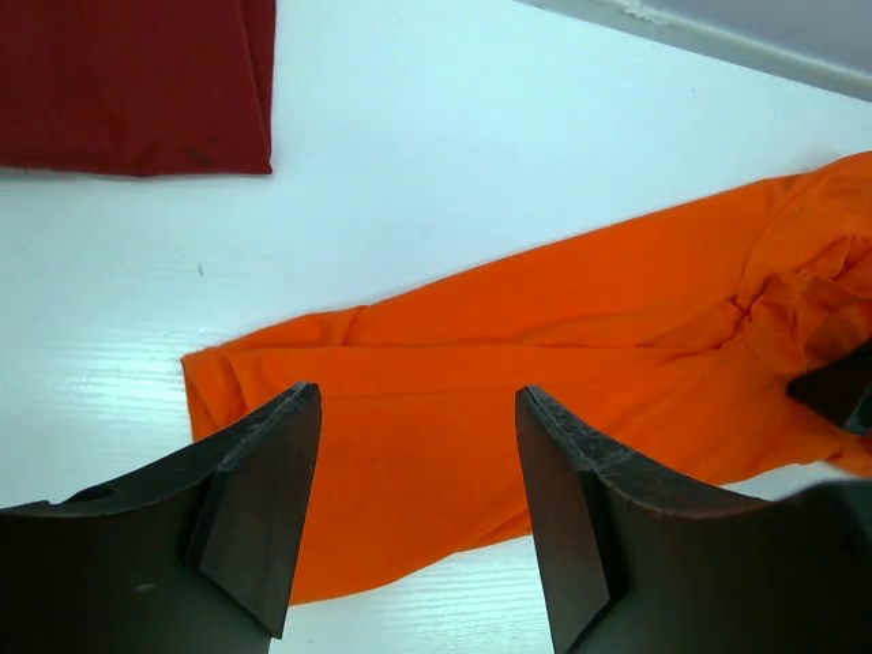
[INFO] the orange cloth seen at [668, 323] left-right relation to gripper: Right
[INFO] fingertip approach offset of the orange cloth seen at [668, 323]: 17.5 cm
